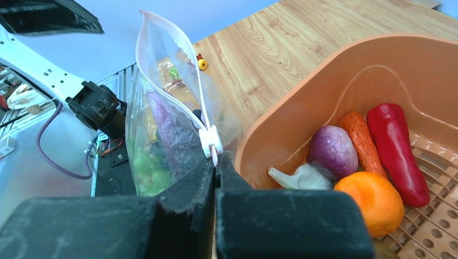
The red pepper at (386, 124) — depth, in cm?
around 31.1cm
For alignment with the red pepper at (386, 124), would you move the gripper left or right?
right
